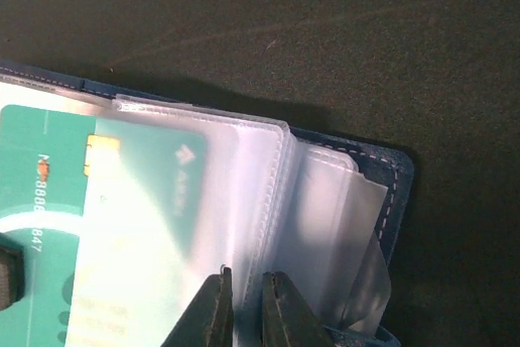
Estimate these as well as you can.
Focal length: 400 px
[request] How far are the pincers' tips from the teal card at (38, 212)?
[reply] ~59 millimeters
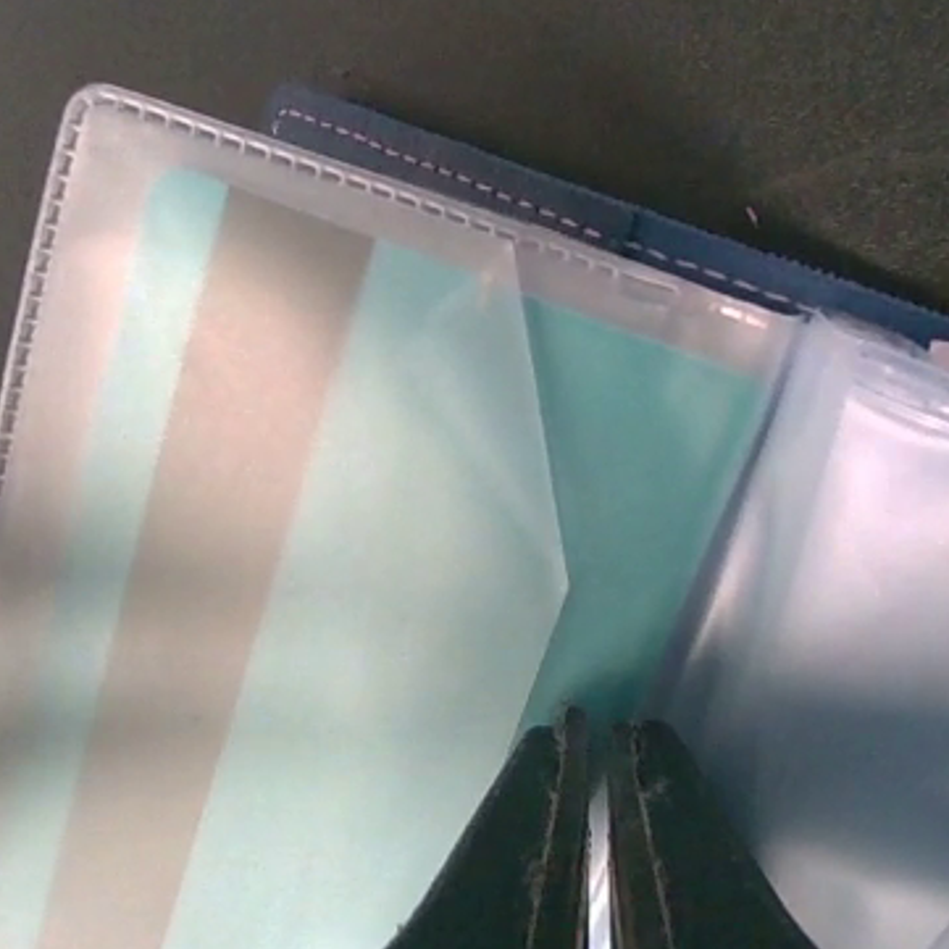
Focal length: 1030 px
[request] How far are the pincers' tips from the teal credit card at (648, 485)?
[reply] ~30 millimeters
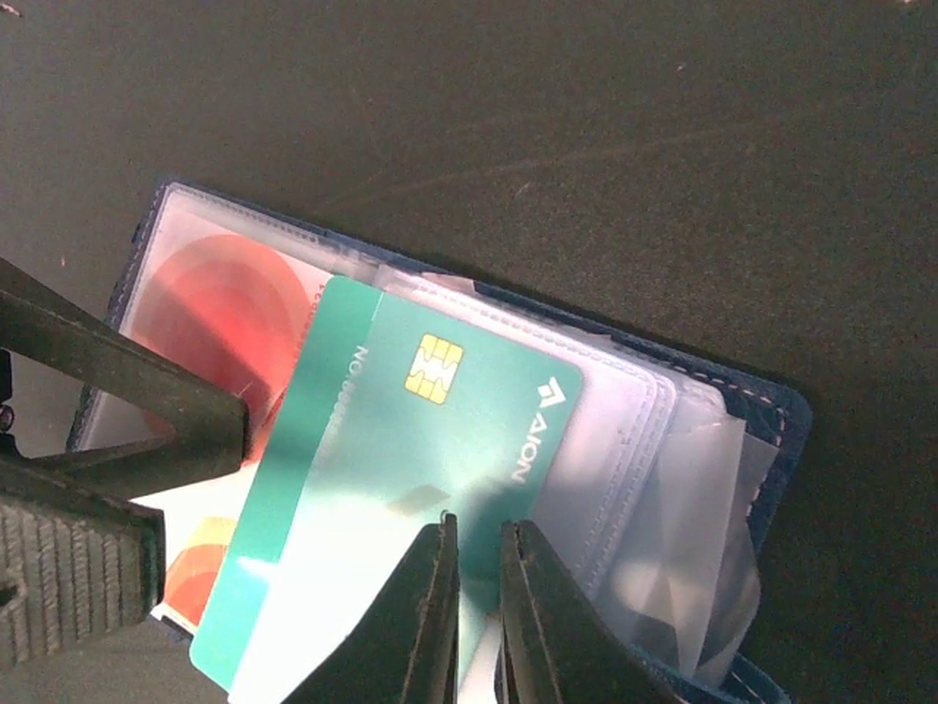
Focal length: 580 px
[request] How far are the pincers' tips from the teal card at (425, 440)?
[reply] ~22 millimeters
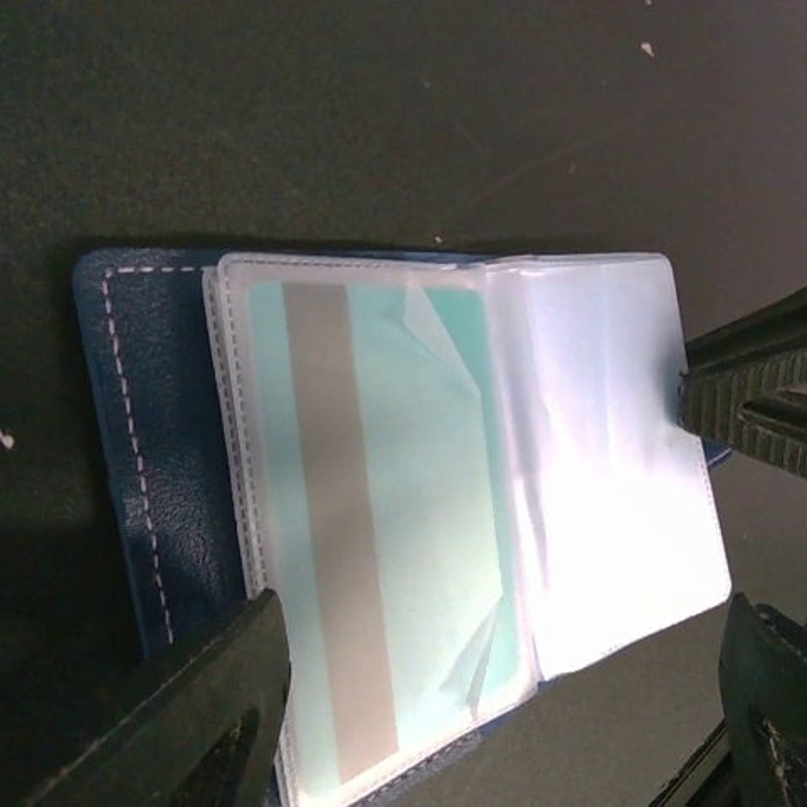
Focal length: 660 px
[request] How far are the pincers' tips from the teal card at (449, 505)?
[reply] ~39 millimeters
